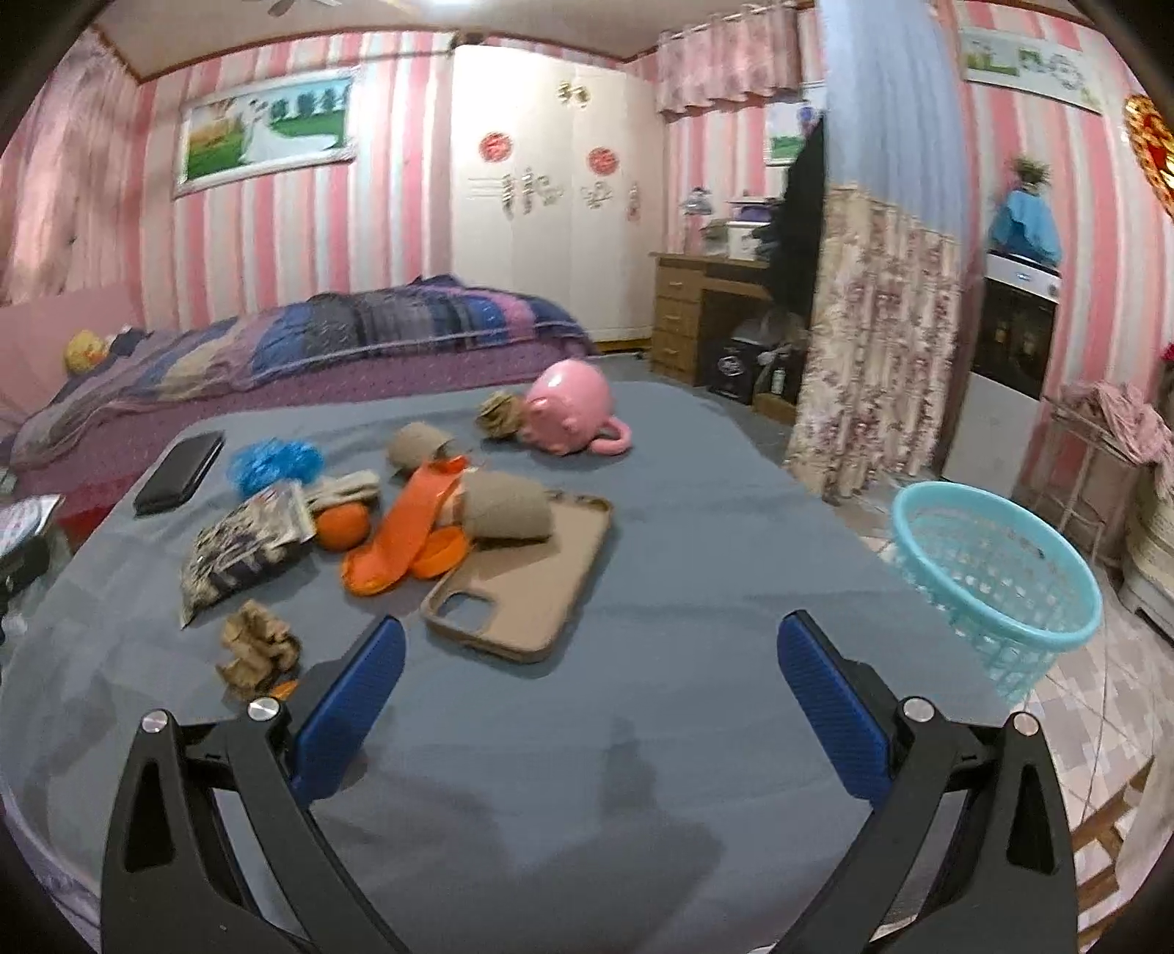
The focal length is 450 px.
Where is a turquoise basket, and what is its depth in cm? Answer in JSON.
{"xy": [952, 531], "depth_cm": 38.0}
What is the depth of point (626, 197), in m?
2.662
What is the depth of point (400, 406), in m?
0.495
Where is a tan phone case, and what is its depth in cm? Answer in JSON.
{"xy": [532, 584], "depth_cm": 25.6}
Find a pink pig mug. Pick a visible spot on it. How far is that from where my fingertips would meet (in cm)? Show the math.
Where the fingertips would meet: pixel (592, 606), depth ≈ 12.9 cm
Pink pig mug: pixel (569, 402), depth ≈ 38.9 cm
Ahead = object depth − fingertip depth = 38.9 − 12.9 = 26.0 cm
Right of the fingertips ≈ -1.8 cm
Down from the fingertips ≈ -10.5 cm
Distance = √(ahead² + right² + down²) = √(26.0² + (-1.8)² + (-10.5)²) = 28.1 cm
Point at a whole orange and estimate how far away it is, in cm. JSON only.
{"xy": [344, 525], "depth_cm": 27.4}
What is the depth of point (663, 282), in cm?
241.0
